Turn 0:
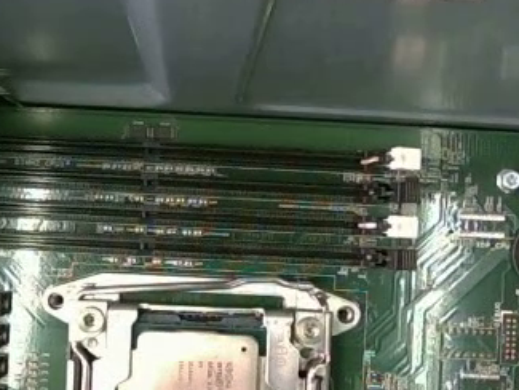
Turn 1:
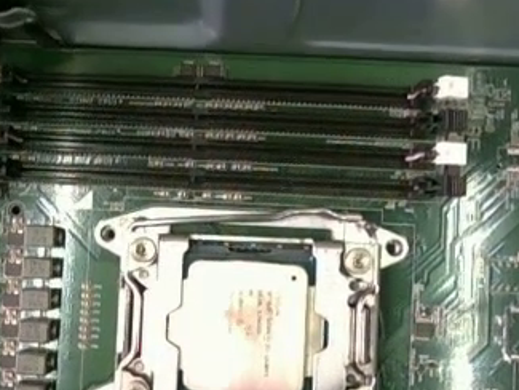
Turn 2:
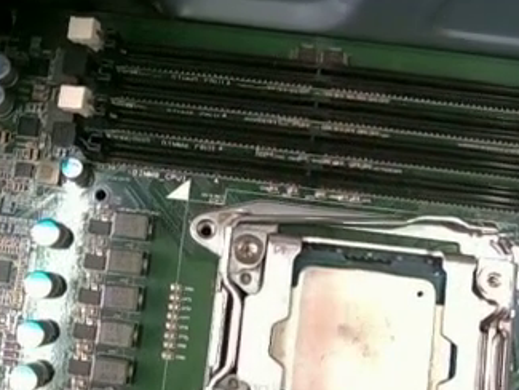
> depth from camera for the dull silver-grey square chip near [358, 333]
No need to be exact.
It's 7 inches away.
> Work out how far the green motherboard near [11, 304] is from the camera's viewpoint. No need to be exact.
7 inches.
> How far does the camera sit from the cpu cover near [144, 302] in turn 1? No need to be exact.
I'd estimate 8 inches.
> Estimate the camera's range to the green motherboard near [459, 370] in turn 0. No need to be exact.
Estimated at 8 inches.
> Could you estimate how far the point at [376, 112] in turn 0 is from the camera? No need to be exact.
Roughly 8 inches.
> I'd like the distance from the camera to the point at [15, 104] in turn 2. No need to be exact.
Approximately 7 inches.
